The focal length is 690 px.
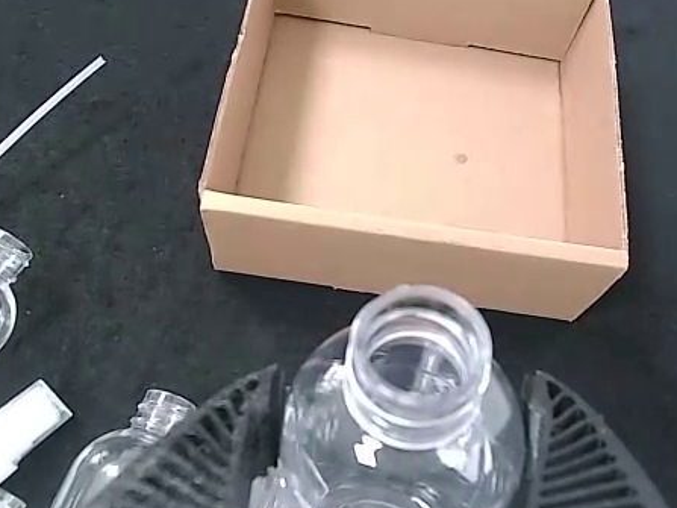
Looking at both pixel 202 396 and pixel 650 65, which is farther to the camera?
pixel 650 65

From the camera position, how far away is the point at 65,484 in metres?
0.227

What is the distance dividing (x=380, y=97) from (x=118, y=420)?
7.09 inches

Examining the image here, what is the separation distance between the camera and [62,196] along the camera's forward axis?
0.293 metres

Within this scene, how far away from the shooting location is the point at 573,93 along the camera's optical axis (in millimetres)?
308

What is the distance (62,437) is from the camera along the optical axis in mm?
249

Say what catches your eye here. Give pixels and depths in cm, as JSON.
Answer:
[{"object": "cardboard box", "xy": [402, 244], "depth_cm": 23.5}]

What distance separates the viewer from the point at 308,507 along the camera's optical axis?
0.124 m

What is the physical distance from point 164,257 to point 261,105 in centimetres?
8.3

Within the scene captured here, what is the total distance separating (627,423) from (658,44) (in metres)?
0.198

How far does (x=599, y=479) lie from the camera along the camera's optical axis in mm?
98

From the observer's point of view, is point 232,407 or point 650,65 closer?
point 232,407

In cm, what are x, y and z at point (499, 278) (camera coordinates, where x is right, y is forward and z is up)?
(5.9, 24.8, -0.9)

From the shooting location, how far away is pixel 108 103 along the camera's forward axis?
0.316 metres

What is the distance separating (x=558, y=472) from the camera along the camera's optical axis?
0.329ft

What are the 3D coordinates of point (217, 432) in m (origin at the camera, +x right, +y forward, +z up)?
(-0.019, 0.109, -0.028)

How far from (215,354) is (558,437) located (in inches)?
7.04

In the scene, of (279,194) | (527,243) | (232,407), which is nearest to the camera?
(232,407)
